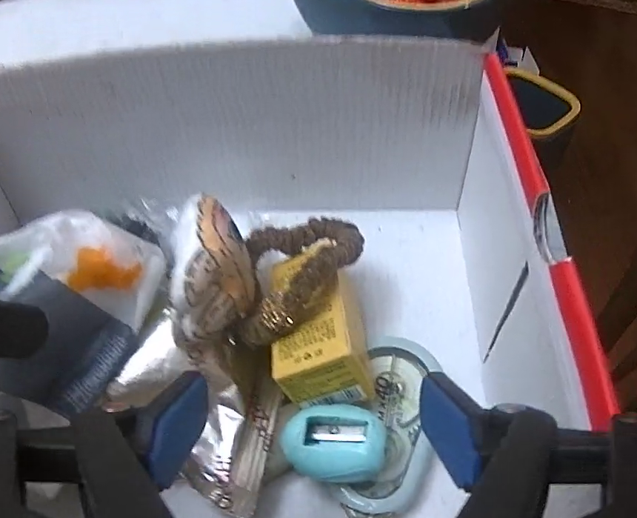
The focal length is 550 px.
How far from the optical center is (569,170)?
1.398m

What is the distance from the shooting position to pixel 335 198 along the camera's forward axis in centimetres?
30.6

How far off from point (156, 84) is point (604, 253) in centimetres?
124.4

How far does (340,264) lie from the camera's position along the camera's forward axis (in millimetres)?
231

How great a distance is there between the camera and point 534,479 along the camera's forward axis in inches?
2.81

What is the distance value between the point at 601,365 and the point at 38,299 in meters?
0.176

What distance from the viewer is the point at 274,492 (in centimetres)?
21.5

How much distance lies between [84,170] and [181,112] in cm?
7.2

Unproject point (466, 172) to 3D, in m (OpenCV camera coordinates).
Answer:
(0.079, -0.047, 0.288)

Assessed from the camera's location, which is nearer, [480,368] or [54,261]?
[54,261]

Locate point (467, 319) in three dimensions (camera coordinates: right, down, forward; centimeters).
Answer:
(7.4, 3.0, 26.8)

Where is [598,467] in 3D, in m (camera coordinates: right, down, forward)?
(0.049, 0.036, 0.082)

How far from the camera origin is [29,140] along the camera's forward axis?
0.883ft

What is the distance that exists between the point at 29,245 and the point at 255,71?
13.0 centimetres

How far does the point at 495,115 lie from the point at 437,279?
9.5 cm

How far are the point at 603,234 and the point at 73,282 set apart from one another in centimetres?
134.0

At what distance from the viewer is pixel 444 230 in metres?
0.304

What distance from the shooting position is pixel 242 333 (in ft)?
0.702

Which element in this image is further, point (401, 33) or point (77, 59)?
point (401, 33)

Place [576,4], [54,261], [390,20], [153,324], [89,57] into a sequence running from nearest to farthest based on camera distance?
[54,261]
[153,324]
[89,57]
[390,20]
[576,4]

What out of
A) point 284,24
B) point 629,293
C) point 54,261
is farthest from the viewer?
point 629,293

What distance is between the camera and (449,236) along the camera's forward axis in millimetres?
301

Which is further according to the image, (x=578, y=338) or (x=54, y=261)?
(x=54, y=261)
